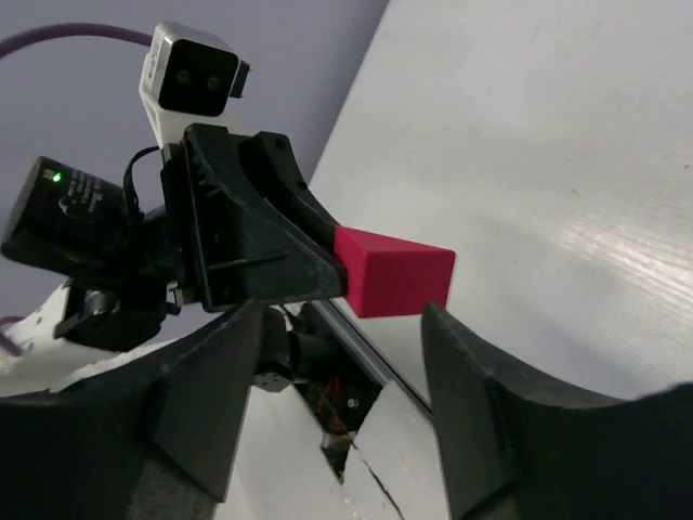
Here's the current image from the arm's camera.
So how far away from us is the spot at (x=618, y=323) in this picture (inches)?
Roughly 12.1 in.
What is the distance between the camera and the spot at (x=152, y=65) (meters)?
Estimated at 0.231 m.
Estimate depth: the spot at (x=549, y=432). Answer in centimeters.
Around 4.9 cm.
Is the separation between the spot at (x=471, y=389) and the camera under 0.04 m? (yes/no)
no
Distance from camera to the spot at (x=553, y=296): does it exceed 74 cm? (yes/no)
no
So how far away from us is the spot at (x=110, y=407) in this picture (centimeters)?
6.0 cm or so.
